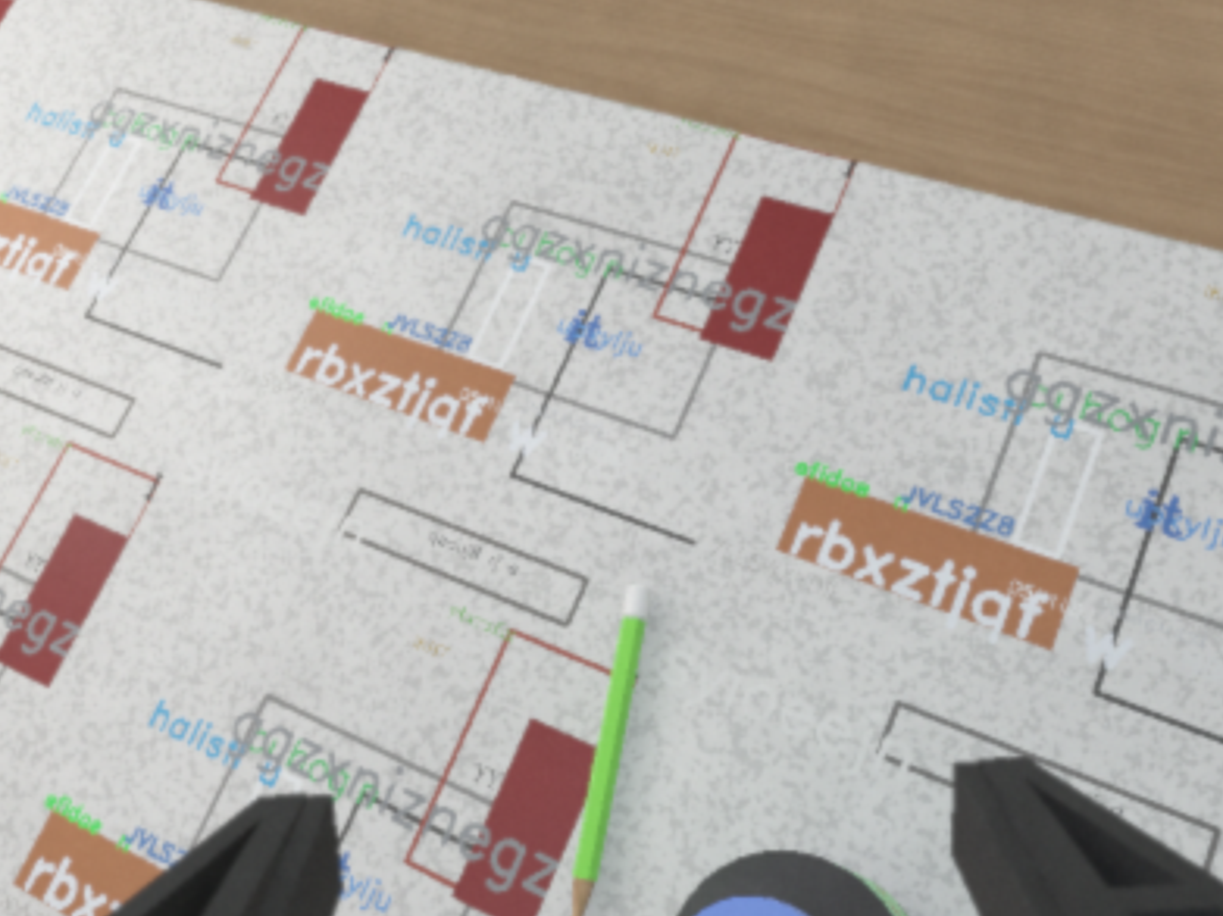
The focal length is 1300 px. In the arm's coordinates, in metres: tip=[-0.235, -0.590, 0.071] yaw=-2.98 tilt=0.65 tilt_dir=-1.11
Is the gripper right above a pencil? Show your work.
Pencil: pixel (608, 751)
Going straight down, the gripper lands at: (816, 878)
Error right in the picture ≈ -0.069 m
Error up in the picture ≈ 0.044 m
Picture right, in the arm's axes = (cos(yaw), sin(yaw)) = (cos(-2.98), sin(-2.98)) = (-0.987, -0.161)
Picture up, in the arm's axes = (-sin(yaw), cos(yaw)) = (0.161, -0.987)
Move = error right · picture right + error up · picture up = -0.069 · (-0.987, -0.161) + 0.044 · (0.161, -0.987) = (0.075, -0.032) m
Goal = tip + move = (-0.235, -0.590) + (0.075, -0.032) = (-0.160, -0.622) m
Distance to move = √(0.075² + (-0.032)²) = 0.082 m
Lined up (within 0.02 m)? 0.082 ≥ 0.02, so no
